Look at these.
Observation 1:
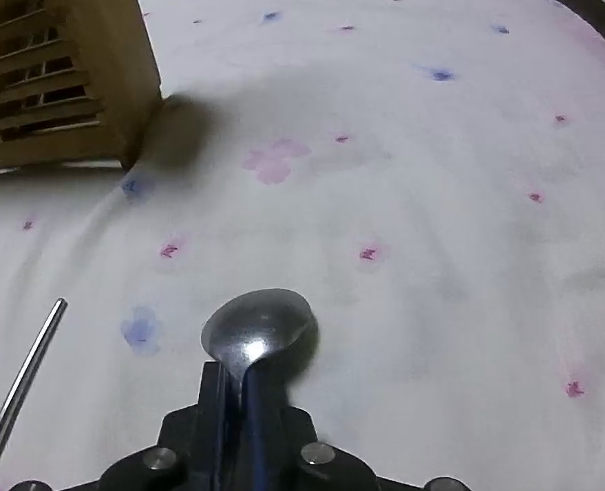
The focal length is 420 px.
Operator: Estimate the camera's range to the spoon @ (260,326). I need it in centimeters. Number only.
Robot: 12.3
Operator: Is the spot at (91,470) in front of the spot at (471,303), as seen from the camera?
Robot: Yes.
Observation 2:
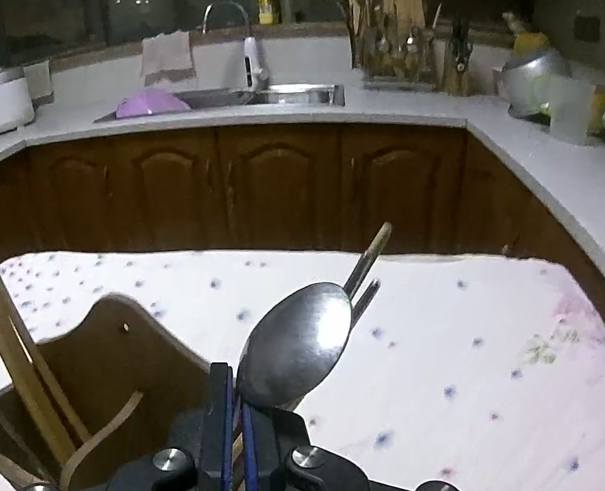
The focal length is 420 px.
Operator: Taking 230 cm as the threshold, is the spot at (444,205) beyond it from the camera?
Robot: No.
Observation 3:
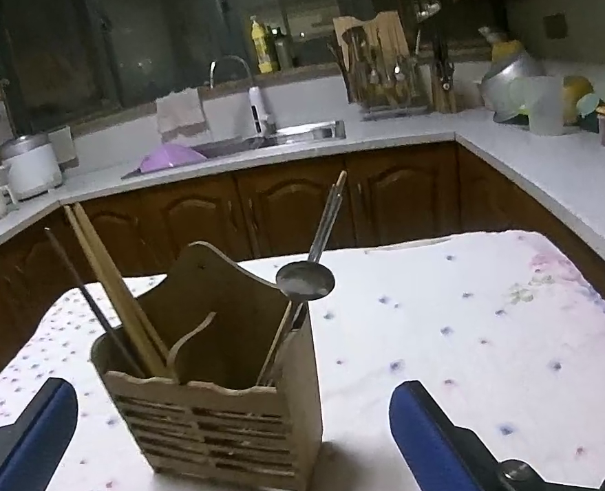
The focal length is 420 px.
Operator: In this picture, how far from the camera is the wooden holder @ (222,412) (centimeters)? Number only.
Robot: 25.8
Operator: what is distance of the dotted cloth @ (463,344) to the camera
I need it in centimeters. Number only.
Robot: 41.5
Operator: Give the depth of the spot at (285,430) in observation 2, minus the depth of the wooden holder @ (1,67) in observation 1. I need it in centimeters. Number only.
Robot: -4.7
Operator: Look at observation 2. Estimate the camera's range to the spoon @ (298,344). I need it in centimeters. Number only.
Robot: 10.2
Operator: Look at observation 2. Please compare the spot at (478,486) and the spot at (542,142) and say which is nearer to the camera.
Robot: spot at (478,486)
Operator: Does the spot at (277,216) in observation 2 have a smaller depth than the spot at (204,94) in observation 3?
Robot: Yes.
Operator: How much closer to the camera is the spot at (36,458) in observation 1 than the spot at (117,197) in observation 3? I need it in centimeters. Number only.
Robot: 127.7
